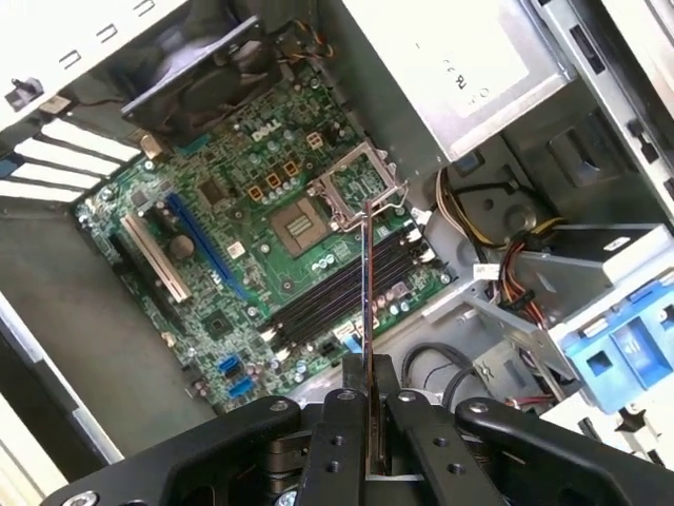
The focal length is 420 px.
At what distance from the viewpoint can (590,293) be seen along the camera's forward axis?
25.4 centimetres

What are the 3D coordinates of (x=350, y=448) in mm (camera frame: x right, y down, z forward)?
(3, 40, 87)

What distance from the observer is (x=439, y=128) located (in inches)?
8.62

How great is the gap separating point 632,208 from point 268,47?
0.782 ft

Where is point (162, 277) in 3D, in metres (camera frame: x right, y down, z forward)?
(-0.149, 0.017, 0.352)

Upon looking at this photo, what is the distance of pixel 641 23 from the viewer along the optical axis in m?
0.196

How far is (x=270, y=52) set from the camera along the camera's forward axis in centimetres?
25.7

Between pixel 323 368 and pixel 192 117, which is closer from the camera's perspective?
pixel 192 117

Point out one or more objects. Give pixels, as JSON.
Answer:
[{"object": "ram", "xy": [367, 280]}]

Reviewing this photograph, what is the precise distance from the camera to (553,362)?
9.65 inches

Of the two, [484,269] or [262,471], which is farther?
[484,269]

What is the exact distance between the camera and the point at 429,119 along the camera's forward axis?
219 mm

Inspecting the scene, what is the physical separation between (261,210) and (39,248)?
16.8cm

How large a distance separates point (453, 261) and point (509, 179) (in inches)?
3.48

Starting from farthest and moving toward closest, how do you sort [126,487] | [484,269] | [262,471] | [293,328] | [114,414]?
[293,328] → [484,269] → [114,414] → [262,471] → [126,487]

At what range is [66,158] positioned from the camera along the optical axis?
0.291 m

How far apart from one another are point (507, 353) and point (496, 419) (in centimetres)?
24.8

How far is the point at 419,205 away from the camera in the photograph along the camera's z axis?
0.372 meters
